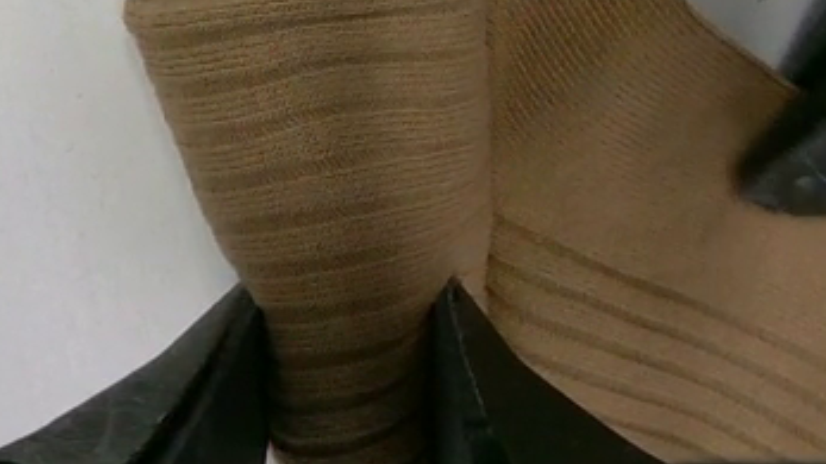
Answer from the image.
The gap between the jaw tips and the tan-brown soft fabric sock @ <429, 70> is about 4.4 centimeters.
